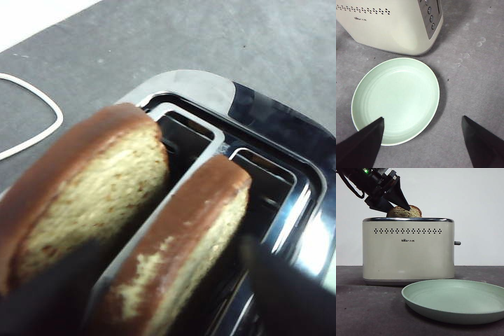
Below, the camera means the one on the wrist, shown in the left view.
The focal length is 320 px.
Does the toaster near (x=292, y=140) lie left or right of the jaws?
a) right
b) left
a)
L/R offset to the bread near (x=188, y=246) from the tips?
5 millimeters to the right
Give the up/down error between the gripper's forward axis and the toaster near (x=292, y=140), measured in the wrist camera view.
18 millimeters up
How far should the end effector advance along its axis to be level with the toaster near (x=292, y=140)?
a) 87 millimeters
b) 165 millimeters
a)
